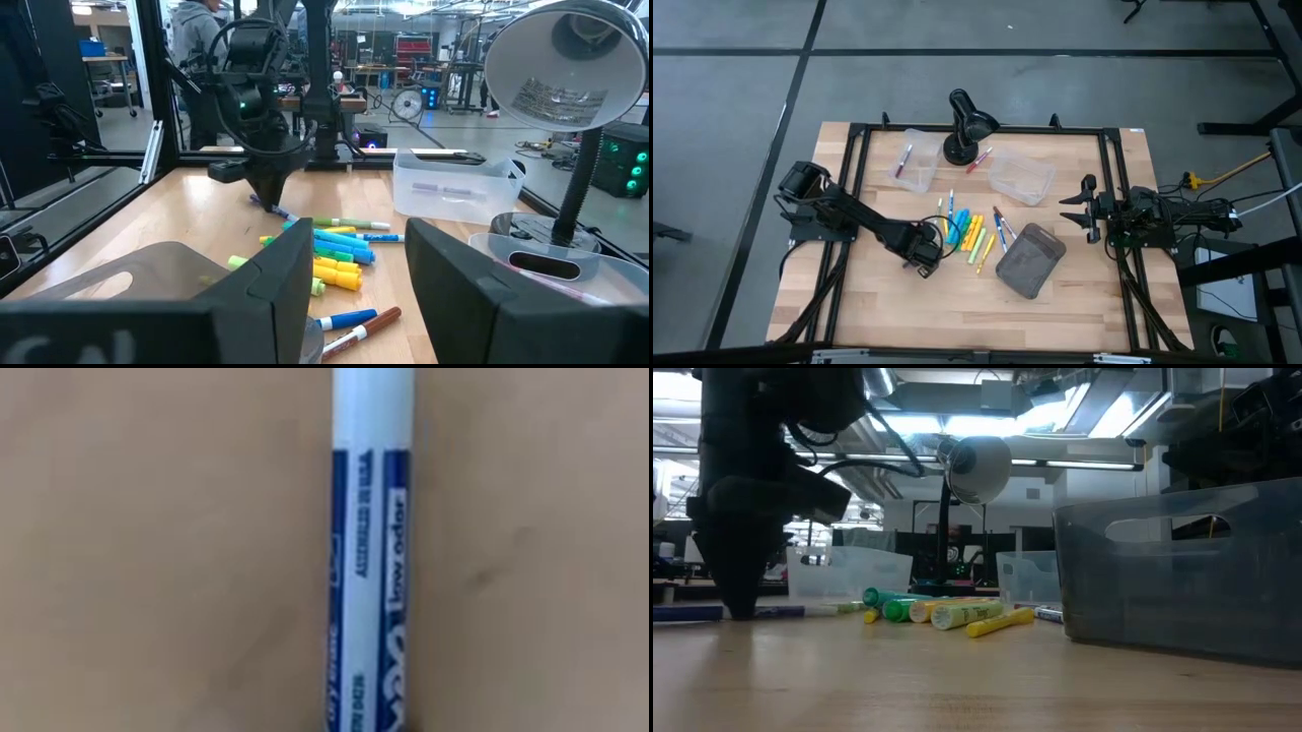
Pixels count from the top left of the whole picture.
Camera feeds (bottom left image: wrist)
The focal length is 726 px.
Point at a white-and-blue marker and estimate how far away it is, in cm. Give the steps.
Location: (370, 577)
Opposite edges: (327, 641), (404, 643)
Size in the image = √((404 - 327)² + (643 - 641)²) = 77 px
True size ≈ 1.0 cm
Distance from the camera = focal length × true size / size in the image = 726 × 1.0 / 77 = 9.4 cm
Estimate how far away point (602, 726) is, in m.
0.11
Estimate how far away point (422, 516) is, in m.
0.10
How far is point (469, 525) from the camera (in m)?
0.10
